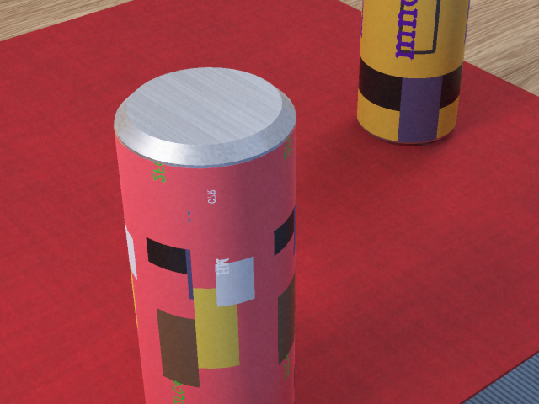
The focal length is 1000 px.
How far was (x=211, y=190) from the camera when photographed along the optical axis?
0.902 ft

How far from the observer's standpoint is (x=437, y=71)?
493 mm

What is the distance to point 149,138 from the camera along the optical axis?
0.902 feet

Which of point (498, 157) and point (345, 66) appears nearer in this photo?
point (498, 157)

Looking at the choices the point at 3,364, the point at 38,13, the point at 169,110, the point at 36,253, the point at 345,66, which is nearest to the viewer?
the point at 169,110

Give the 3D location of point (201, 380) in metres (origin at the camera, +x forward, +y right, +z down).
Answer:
(0.317, -0.022, 0.057)

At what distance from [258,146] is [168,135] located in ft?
0.083

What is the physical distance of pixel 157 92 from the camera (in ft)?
0.969

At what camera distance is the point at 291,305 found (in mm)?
324

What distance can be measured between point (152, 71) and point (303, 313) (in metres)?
0.231

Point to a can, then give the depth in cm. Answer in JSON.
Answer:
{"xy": [211, 235], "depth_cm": 28.4}

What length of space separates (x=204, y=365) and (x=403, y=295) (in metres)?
0.136

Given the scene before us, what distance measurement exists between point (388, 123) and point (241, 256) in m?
0.238

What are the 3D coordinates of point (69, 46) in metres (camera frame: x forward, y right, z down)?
(0.618, -0.124, -0.096)

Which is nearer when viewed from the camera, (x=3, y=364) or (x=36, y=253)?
(x=3, y=364)

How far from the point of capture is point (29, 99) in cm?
56.4

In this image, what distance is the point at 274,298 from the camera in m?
0.309

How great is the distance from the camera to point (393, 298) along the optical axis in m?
0.422
